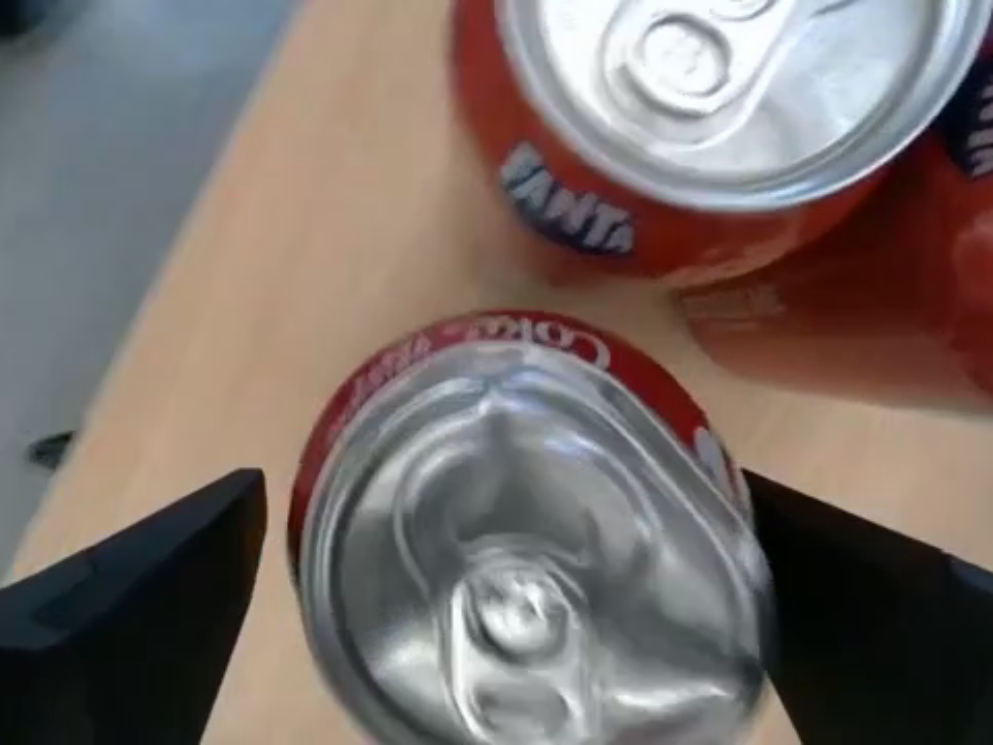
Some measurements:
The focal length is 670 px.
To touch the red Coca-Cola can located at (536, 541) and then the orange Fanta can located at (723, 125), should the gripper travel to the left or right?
right
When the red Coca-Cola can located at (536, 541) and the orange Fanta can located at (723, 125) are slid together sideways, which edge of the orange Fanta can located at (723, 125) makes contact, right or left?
left
